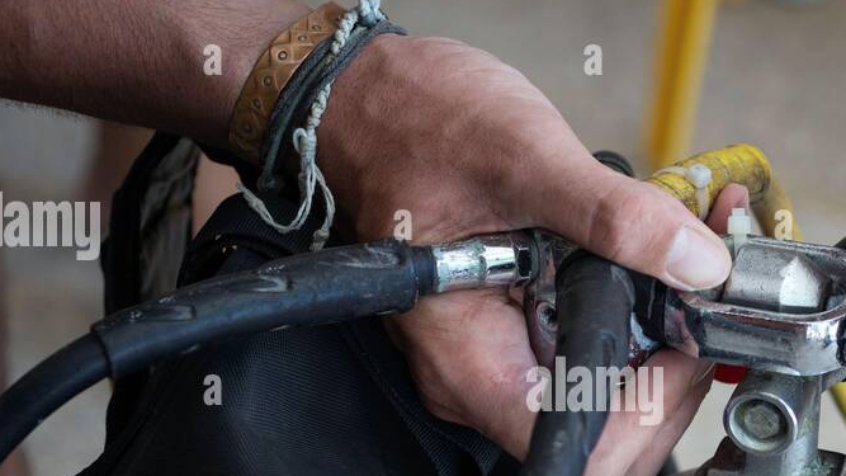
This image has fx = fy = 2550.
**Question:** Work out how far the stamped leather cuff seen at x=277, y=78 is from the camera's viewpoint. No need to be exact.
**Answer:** 86 centimetres

